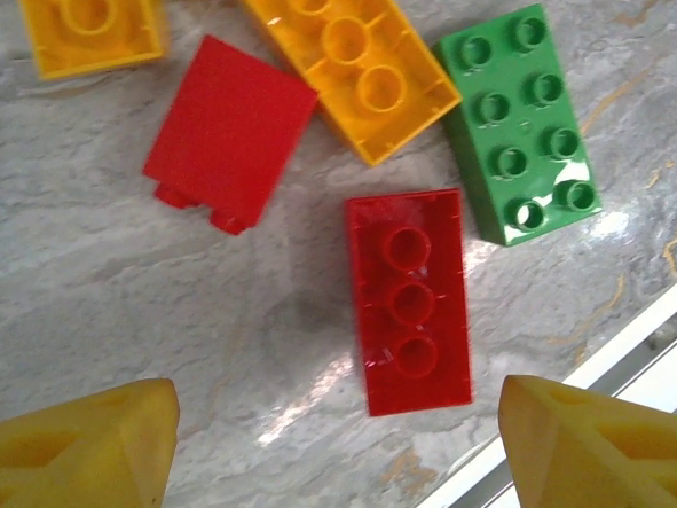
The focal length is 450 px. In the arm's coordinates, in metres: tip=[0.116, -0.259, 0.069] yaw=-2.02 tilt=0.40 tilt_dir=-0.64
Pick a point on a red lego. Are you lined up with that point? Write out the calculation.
Red lego: pixel (408, 299)
Where the gripper would land: (323, 328)
Gap right in the picture ≈ 0.024 m
Gap up in the picture ≈ 0.013 m
Picture right, in the arm's axes = (cos(yaw), sin(yaw)) = (cos(-2.02), sin(-2.02)) = (-0.434, -0.901)
Picture up, in the arm's axes = (-sin(yaw), cos(yaw)) = (0.901, -0.434)
Move = gap right * picture right + gap up * picture up = 0.024 * (-0.434, -0.901) + 0.013 * (0.901, -0.434) = (0.001, -0.027) m
Target = tip + move = (0.116, -0.259) + (0.001, -0.027) = (0.117, -0.286) m
Length of the move = sqrt(0.001^2 + (-0.027)^2) = 0.027 m
Lined up (within 0.02 m)? 0.027 >= 0.02, so no
